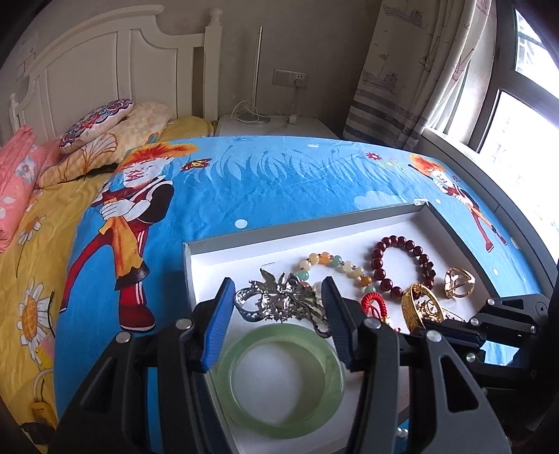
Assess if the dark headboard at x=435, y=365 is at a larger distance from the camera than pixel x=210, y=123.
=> The camera can't see the dark headboard from here.
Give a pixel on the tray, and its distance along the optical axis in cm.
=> x=217, y=251, 17 centimetres
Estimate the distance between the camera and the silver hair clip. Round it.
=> 16 centimetres
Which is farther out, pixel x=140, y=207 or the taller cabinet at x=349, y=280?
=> I don't see the taller cabinet anywhere in the frame.
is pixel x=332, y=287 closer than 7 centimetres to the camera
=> no
